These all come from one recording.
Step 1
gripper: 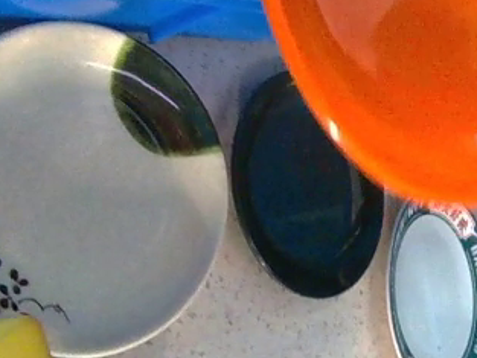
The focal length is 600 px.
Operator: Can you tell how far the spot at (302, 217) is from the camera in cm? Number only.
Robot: 39.0
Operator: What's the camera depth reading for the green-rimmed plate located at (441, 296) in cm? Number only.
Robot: 50.5
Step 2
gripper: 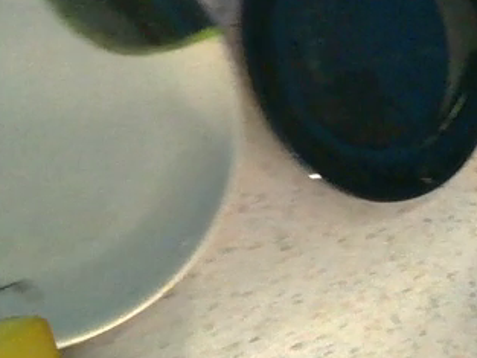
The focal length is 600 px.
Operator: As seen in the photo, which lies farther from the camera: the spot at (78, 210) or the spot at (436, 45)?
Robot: spot at (436, 45)
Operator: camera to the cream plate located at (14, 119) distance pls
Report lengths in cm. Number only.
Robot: 22.1
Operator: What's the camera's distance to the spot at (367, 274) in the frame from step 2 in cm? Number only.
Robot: 28.5
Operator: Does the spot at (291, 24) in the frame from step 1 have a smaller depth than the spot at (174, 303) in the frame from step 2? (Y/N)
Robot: Y
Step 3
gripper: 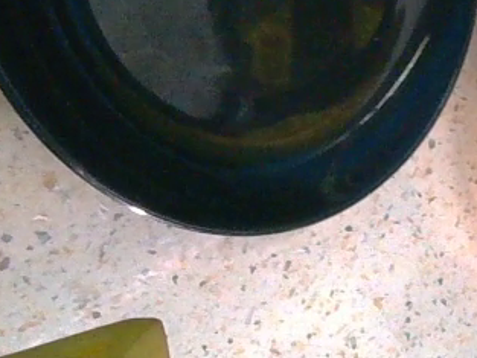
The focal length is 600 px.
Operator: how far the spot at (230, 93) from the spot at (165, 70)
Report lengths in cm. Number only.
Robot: 1.9
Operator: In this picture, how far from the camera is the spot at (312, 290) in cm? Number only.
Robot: 19.7
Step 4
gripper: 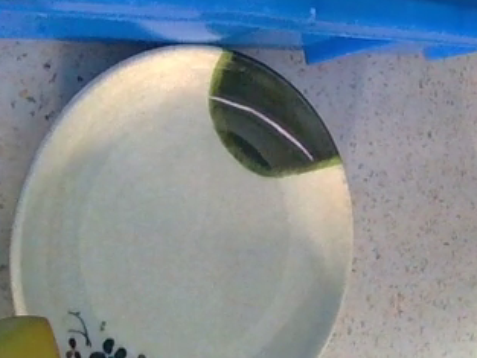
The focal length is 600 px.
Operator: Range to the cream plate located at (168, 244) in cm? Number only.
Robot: 24.3
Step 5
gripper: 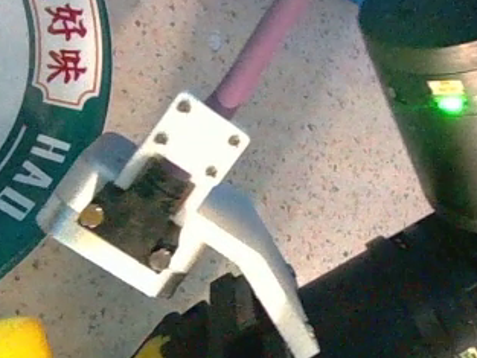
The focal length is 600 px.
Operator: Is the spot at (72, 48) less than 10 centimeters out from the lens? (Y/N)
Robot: N
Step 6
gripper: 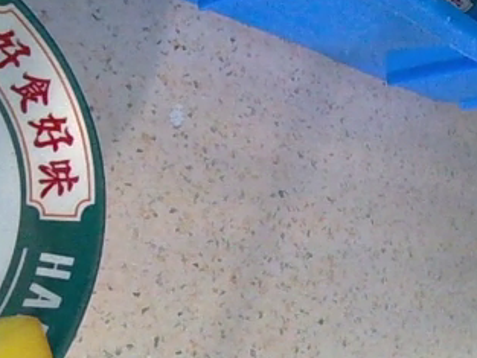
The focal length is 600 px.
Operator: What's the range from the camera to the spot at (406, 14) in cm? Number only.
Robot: 23.7
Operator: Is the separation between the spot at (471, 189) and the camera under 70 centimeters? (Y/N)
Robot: Y
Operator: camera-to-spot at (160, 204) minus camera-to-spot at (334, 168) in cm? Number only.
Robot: -8.0
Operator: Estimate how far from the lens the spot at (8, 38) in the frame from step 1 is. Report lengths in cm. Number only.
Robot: 26.6
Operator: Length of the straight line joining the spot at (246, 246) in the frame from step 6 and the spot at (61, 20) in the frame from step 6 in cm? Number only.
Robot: 12.9
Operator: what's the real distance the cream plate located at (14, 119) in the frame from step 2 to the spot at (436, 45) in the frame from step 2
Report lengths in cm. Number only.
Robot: 19.8
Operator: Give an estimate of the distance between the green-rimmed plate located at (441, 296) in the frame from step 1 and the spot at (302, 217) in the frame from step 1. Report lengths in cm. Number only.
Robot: 19.3
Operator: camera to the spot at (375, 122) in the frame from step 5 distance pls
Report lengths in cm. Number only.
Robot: 35.5
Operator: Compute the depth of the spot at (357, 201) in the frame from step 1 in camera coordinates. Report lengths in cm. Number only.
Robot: 42.7
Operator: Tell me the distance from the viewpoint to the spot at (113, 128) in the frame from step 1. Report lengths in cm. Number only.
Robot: 31.1
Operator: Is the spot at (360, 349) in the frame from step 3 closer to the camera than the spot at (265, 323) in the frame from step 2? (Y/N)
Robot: Y
